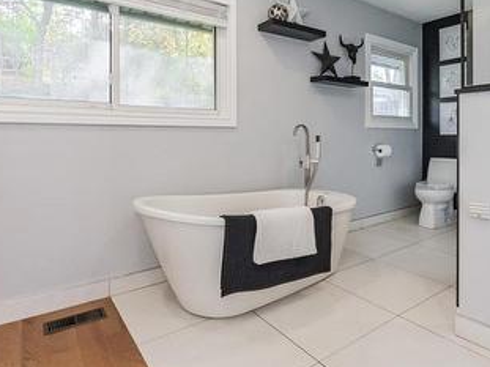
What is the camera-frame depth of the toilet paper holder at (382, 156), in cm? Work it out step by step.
Opposite edges: (380, 143), (380, 166)
Physical span parallel to the image plane ≈ 24.9 cm
Apparent span = 166 - 143 = 23 px
Focal length ≈ 320 px
Depth = focal length * physical span / apparent span = 320 * 24.9 / 23 = 346.4 cm
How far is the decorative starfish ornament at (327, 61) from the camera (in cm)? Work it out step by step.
Opposite edges: (324, 40), (324, 75)
Physical span parallel to the image plane ≈ 33.1 cm
Apparent span = 75 - 40 = 35 px
Depth = focal length * physical span / apparent span = 320 * 33.1 / 35 = 302.6 cm
